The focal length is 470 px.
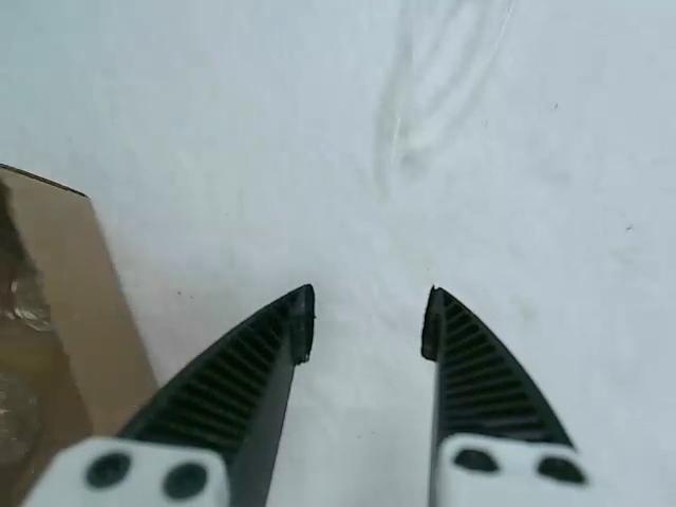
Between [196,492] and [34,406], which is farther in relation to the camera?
[34,406]

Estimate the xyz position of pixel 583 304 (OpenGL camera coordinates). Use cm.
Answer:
(9.0, -2.0, -18.4)

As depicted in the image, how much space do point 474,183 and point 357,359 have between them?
0.087 meters

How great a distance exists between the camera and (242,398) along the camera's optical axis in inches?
3.75

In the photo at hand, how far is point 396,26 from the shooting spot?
21.3cm

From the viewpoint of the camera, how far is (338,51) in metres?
0.214

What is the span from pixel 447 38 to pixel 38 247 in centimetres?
18.2

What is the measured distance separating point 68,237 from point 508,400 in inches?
6.70

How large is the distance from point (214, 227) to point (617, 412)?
17.4cm

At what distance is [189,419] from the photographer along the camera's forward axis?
0.287 ft

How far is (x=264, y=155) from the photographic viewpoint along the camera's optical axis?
0.684 feet

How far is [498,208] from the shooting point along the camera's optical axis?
194 millimetres

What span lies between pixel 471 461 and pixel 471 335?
41 mm

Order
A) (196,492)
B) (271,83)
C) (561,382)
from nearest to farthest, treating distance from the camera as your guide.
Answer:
(196,492) < (561,382) < (271,83)

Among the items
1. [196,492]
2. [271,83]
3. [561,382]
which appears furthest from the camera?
[271,83]

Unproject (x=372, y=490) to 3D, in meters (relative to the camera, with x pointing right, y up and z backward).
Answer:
(0.009, -0.091, -0.184)

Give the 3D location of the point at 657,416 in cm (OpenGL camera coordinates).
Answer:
(11.3, -6.0, -17.5)

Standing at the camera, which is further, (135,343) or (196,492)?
(135,343)

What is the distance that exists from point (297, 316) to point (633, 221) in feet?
0.468

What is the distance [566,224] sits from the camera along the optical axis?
7.47 inches

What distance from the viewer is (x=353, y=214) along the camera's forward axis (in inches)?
7.87

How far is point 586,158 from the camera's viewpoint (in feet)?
0.636
